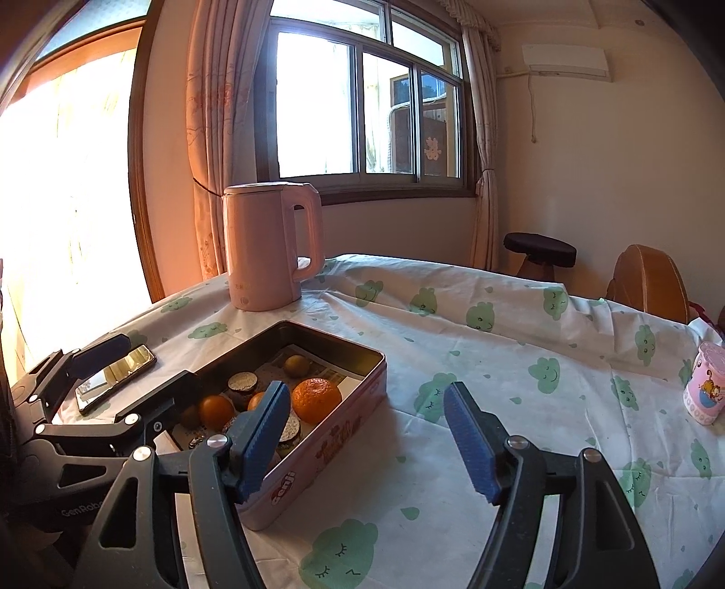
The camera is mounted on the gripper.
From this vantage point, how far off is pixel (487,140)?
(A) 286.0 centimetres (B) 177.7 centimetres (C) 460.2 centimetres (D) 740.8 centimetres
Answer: (B)
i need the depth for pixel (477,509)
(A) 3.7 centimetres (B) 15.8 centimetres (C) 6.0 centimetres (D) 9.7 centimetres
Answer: (B)
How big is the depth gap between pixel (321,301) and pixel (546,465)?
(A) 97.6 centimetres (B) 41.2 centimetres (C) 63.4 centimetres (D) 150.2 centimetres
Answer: (B)
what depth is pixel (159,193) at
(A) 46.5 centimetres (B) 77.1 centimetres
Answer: (B)
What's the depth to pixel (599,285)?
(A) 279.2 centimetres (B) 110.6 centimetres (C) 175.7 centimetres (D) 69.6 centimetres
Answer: (C)
